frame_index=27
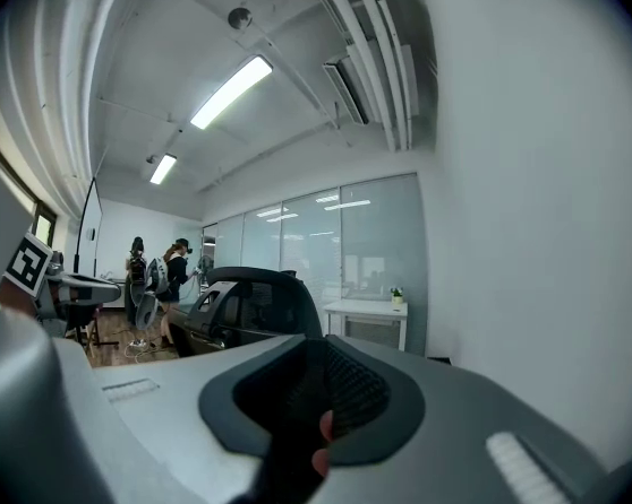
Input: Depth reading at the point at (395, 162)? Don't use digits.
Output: two hundred one centimetres
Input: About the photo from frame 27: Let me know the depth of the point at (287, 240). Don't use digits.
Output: two hundred seventy-eight centimetres
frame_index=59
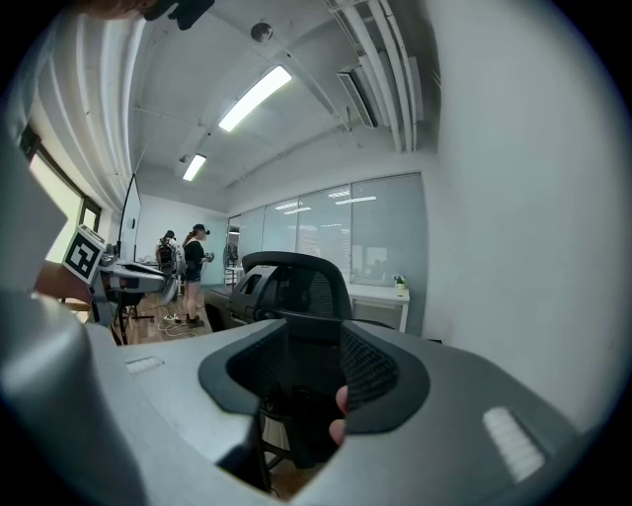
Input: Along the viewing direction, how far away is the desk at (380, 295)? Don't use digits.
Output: one hundred forty-five centimetres
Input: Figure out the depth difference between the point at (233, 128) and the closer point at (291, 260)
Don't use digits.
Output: one hundred twenty-three centimetres
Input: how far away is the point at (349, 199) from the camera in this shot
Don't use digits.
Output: two hundred twenty-eight centimetres
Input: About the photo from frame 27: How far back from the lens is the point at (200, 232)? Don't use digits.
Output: four hundred twenty-four centimetres
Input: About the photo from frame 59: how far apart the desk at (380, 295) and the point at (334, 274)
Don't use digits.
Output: one hundred thirty-seven centimetres
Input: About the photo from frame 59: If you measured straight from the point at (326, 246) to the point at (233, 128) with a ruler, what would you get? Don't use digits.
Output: two hundred twenty-four centimetres
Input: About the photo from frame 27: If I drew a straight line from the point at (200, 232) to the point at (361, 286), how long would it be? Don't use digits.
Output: four hundred forty-eight centimetres
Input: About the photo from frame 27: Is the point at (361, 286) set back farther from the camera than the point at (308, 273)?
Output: no
